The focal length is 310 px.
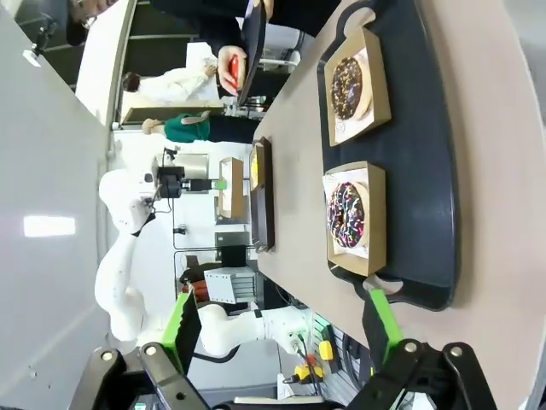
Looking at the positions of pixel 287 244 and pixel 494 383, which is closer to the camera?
pixel 494 383

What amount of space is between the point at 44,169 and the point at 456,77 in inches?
121.63

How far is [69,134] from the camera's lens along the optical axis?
2.805 m

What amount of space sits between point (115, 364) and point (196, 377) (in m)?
4.854

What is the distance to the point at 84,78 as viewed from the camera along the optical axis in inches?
144.65

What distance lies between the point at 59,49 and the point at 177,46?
1.951 m

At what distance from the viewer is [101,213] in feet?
12.405

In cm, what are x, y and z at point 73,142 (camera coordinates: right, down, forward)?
(-225.9, -78.7, 292.4)

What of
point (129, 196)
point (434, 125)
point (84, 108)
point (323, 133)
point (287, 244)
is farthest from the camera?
point (84, 108)

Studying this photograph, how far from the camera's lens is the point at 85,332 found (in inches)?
113.85

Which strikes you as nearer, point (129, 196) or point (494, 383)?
point (494, 383)

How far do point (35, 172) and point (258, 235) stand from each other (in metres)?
2.276

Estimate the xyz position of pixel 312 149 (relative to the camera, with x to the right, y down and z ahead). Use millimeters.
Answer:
(82, -134, 648)

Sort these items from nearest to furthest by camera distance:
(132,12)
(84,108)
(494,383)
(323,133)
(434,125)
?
(494,383) < (434,125) < (323,133) < (84,108) < (132,12)

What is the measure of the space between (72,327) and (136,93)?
241.8 cm

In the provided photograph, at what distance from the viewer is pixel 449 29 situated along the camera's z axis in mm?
245

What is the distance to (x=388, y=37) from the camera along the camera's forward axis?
13.55 inches

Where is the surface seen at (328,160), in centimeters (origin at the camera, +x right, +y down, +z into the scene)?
(9.3, -8.8, 51.5)

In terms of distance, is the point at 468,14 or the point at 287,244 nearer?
the point at 468,14

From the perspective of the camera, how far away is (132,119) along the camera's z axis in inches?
172.10

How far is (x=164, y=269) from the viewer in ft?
13.797

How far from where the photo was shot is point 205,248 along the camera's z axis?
4.404 m

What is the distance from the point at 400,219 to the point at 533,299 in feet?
0.645
